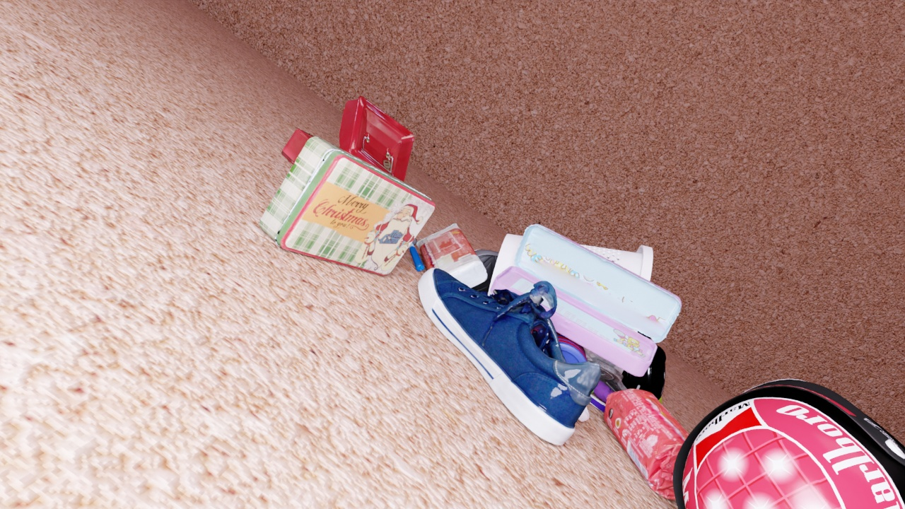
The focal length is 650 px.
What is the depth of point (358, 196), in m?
0.693
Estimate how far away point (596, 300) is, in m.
0.751
